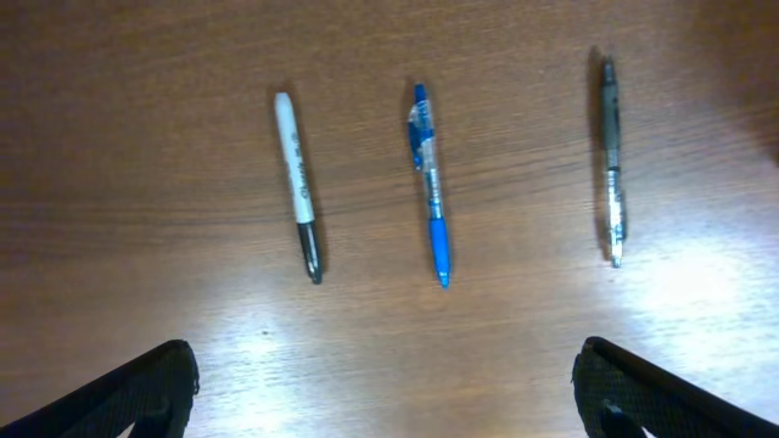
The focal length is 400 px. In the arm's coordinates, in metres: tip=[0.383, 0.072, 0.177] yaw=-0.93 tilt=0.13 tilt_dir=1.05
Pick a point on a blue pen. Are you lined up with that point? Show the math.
Blue pen: at (429, 183)
Spot straight below the gripper: (403, 178)
Offset right in the image ≈ 0.017 m
Offset up in the image ≈ -0.002 m
Image right, in the arm's axes = (cos(yaw), sin(yaw)) = (cos(-0.93), sin(-0.93)) = (0.598, -0.802)
Image up, in the arm's axes = (-sin(yaw), cos(yaw)) = (0.802, 0.598)
Move = offset right × image right + offset up × image up = 0.017 × (0.598, -0.802) + (-0.002) × (0.802, 0.598) = (0.009, -0.015) m
New position = tip + move = (0.383, 0.072) + (0.009, -0.015) = (0.392, 0.057) m
Length of the move = √(0.009² + (-0.015)²) = 0.017 m
Lined up (within 0.02 m)? 0.017 < 0.02, so yes
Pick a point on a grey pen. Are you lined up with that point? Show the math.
Grey pen: at (614, 158)
Spot straight below the gripper: (403, 178)
Offset right in the image ≈ 0.137 m
Offset up in the image ≈ 0.016 m
Image right, in the arm's axes = (cos(yaw), sin(yaw)) = (cos(-0.93), sin(-0.93)) = (0.598, -0.802)
Image up, in the arm's axes = (-sin(yaw), cos(yaw)) = (0.802, 0.598)
Move = offset right × image right + offset up × image up = 0.137 × (0.598, -0.802) + 0.016 × (0.802, 0.598) = (0.095, -0.100) m
New position = tip + move = (0.383, 0.072) + (0.095, -0.100) = (0.478, -0.028) m
Length of the move = √(0.095² + (-0.100)²) = 0.138 m
Lined up (within 0.02 m)? 0.138 ≥ 0.02, so no
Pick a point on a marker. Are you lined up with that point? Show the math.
Marker: at (298, 183)
Spot straight below the gripper: (403, 178)
Offset right in the image ≈ -0.070 m
Offset up in the image ≈ -0.002 m
Image right, in the arm's axes = (cos(yaw), sin(yaw)) = (cos(-0.93), sin(-0.93)) = (0.598, -0.802)
Image up, in the arm's axes = (-sin(yaw), cos(yaw)) = (0.802, 0.598)
Move = offset right × image right + offset up × image up = -0.070 × (0.598, -0.802) + (-0.002) × (0.802, 0.598) = (-0.043, 0.055) m
New position = tip + move = (0.383, 0.072) + (-0.043, 0.055) = (0.340, 0.127) m
Length of the move = √((-0.043)² + 0.055²) = 0.070 m
Lined up (within 0.02 m)? 0.070 ≥ 0.02, so no
